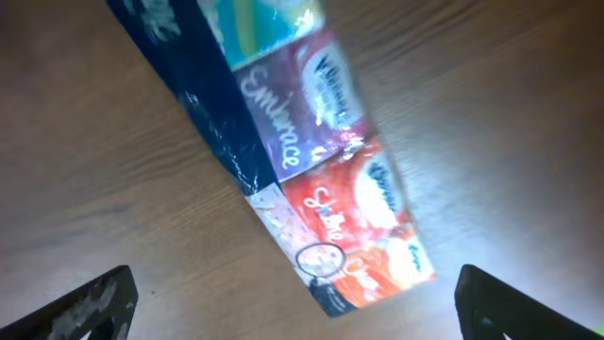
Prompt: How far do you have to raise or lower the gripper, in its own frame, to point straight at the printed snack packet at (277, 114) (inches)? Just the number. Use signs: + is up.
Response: 1.5

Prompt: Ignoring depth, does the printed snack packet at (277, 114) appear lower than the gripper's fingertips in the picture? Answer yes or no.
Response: no

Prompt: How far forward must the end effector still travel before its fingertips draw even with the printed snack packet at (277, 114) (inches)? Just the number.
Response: 2.1

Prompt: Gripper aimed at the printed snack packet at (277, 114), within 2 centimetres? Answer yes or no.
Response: no

